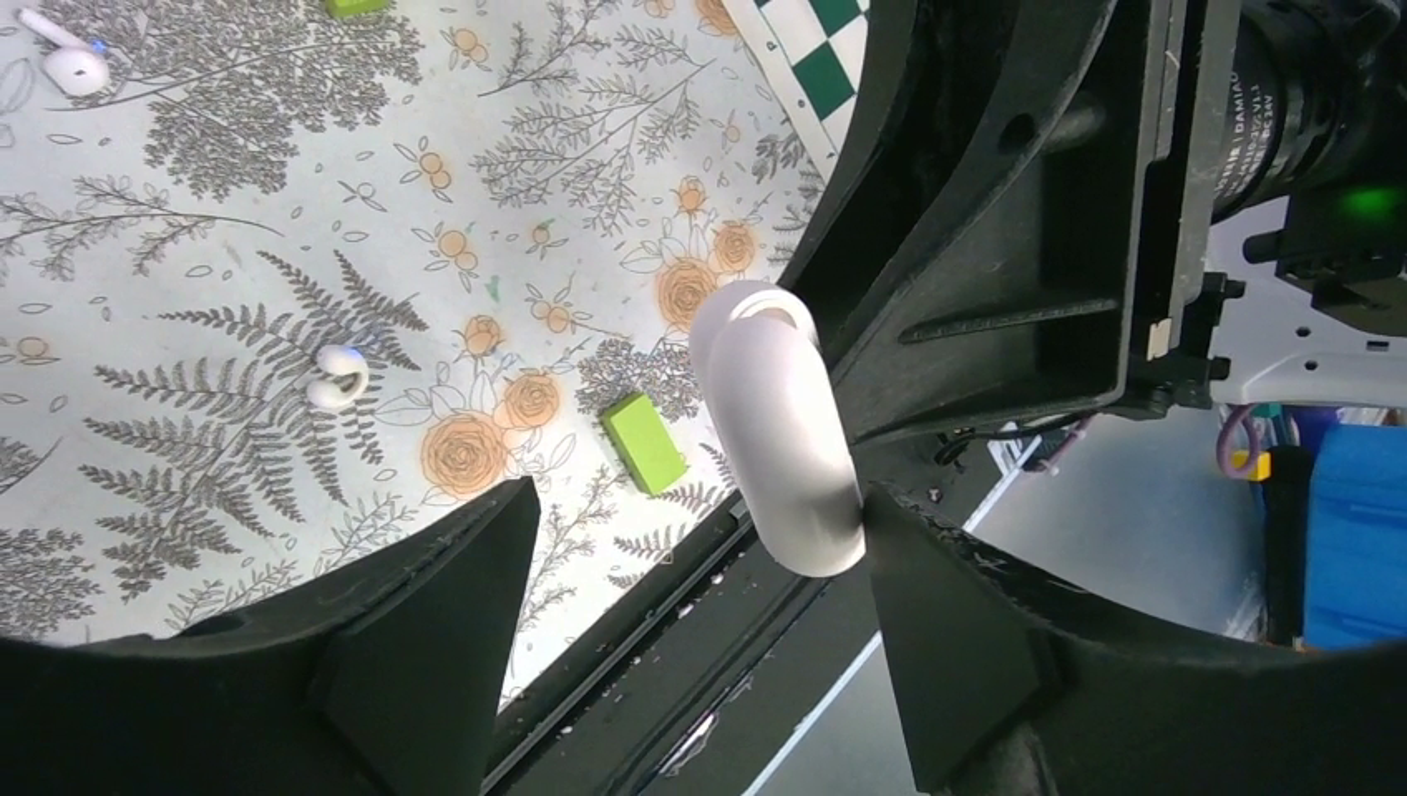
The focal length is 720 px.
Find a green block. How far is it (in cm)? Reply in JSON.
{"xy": [632, 422], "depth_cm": 37.0}
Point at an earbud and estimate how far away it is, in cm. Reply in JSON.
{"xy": [339, 357], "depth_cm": 29.9}
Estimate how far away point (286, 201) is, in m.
0.295
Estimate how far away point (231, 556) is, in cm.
29.1
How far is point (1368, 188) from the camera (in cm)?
20.7
